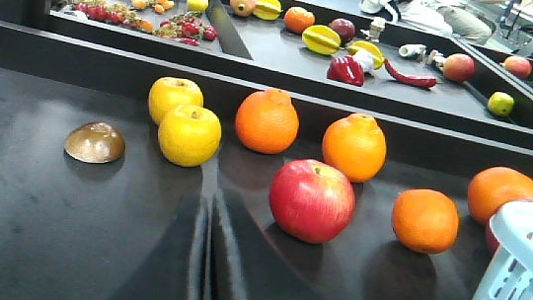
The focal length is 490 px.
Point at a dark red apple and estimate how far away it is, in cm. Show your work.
Location: (457, 64)
Edge pixels: (459, 53), (459, 82)
Apparent size = 82 − 53 = 29 px
Real size ≈ 7.8 cm
Distance = focal length × real size / apparent size = 490 × 7.8 / 29 = 131.8 cm
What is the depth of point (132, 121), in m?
0.72
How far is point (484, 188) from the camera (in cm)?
68.0
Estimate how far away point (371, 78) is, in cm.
121.2
